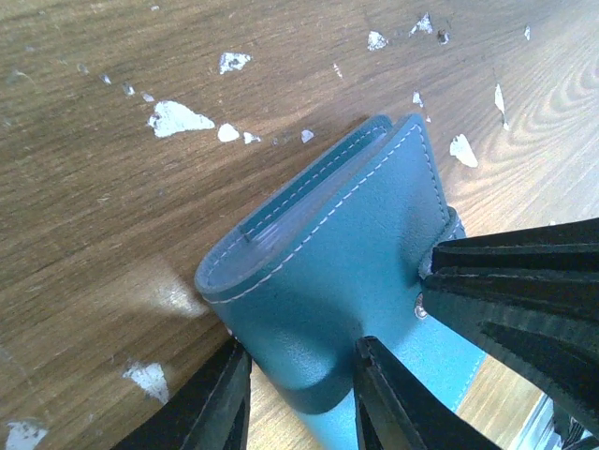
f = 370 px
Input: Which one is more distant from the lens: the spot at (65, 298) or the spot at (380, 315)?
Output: The spot at (380, 315).
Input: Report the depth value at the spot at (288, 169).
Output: 9.7 centimetres.
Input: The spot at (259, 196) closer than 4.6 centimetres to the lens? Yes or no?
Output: No.
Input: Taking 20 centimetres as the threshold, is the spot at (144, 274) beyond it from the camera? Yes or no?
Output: No.
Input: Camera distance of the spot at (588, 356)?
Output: 8.6 centimetres.
